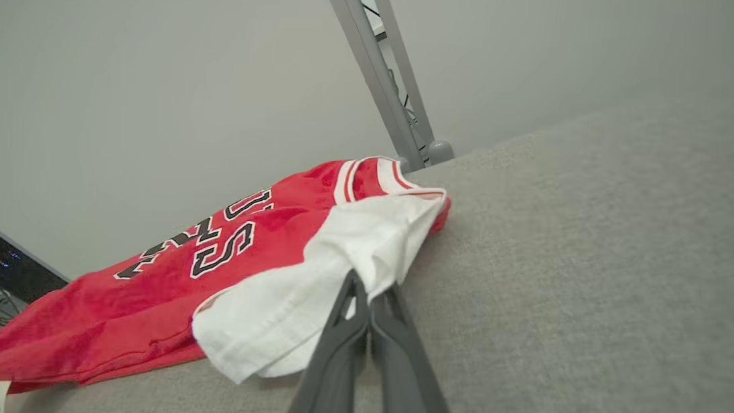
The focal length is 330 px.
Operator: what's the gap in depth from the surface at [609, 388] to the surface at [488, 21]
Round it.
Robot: 0.36 meters
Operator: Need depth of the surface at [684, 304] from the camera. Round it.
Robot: 0.12 meters
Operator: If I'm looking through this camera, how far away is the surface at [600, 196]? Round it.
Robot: 0.18 meters
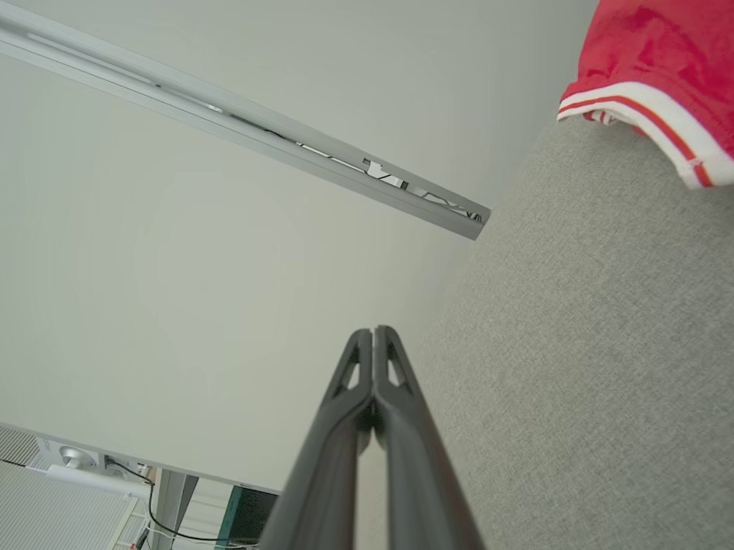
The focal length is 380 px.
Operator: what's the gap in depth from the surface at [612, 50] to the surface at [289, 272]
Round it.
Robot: 0.57 meters
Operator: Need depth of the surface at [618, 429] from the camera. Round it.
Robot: 0.17 meters
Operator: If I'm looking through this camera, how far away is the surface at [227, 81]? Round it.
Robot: 0.65 meters
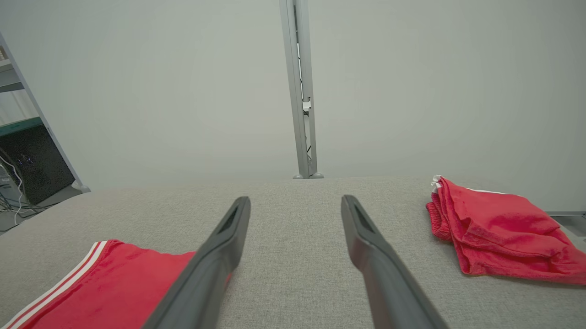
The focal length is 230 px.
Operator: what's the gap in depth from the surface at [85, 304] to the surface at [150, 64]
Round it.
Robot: 0.50 meters
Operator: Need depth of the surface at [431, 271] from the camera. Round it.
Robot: 0.26 meters
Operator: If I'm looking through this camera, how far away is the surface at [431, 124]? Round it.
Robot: 0.69 meters
